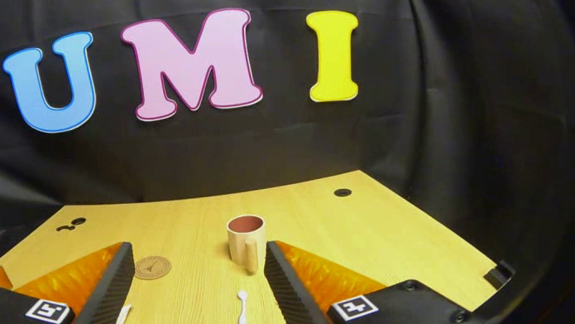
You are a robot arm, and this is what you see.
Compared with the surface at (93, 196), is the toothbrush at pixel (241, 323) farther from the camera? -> nope
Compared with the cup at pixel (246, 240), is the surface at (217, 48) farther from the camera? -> yep
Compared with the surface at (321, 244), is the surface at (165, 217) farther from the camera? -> yep
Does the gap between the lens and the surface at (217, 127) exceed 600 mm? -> yep
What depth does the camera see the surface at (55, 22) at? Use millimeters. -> 407 mm
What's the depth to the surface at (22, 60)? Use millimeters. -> 398 mm
